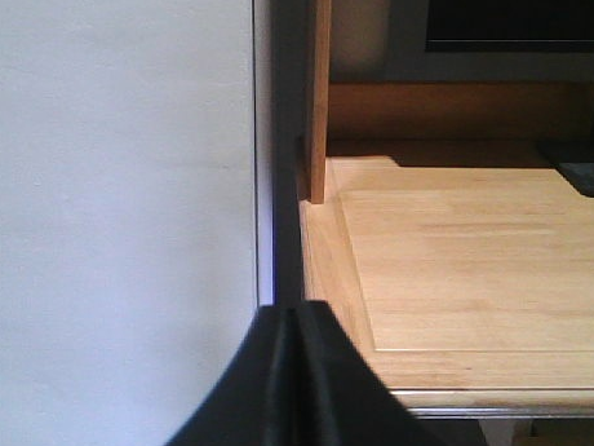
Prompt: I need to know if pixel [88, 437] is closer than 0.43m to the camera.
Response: No

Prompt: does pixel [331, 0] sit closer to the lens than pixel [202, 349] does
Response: Yes

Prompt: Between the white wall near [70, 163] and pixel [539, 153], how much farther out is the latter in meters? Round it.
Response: 0.18m

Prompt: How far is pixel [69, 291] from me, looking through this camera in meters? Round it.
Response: 0.75m

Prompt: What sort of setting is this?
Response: Indoors, at a wooden desk

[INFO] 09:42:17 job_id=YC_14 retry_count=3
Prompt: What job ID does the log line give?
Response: The job ID in the log line is YC_14.

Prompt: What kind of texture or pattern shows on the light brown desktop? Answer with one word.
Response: Woodgrain

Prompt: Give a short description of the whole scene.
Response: A pale, plain upright surface fills the left side of the view, next to a dark vertical strip. On the right is a light wooden desktop with darker wood behind it and dark objects near the back and right edge. A dark, blurry shape that looks like part of the gripper pokes up from the bottom.

